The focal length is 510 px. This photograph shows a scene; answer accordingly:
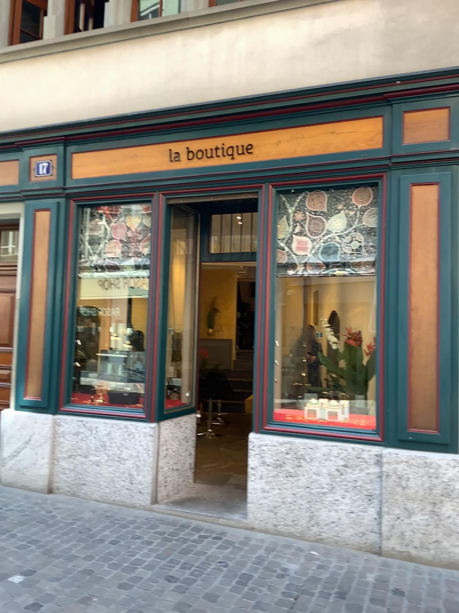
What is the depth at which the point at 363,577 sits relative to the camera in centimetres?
339

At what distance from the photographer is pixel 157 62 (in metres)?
4.75

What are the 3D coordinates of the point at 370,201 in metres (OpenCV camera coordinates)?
(1.13, -0.83, 4.11)

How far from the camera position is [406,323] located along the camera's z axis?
383 centimetres

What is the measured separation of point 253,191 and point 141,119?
126 cm

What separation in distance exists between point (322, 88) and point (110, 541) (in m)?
3.83

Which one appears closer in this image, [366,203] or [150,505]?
[366,203]

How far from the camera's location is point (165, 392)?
4848mm

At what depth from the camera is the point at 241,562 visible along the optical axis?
3508 millimetres

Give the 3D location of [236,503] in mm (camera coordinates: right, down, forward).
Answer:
(55, 1761, 4543)

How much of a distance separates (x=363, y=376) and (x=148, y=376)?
208 cm

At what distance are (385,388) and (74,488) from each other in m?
2.96

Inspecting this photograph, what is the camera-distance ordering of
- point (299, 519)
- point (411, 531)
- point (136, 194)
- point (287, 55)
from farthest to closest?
point (136, 194), point (287, 55), point (299, 519), point (411, 531)

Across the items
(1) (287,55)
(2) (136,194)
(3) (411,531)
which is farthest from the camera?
(2) (136,194)

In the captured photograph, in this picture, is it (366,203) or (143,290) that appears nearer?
(366,203)

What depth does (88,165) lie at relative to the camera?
16.1ft

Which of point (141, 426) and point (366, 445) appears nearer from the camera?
point (366, 445)

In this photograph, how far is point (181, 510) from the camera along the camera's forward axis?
439cm

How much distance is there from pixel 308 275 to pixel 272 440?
1404mm

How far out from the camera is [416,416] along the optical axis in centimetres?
377

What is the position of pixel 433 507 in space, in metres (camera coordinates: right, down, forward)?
(1.44, 1.44, 3.62)

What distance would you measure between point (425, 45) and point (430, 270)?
1750 millimetres

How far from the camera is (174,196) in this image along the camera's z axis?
15.3 ft
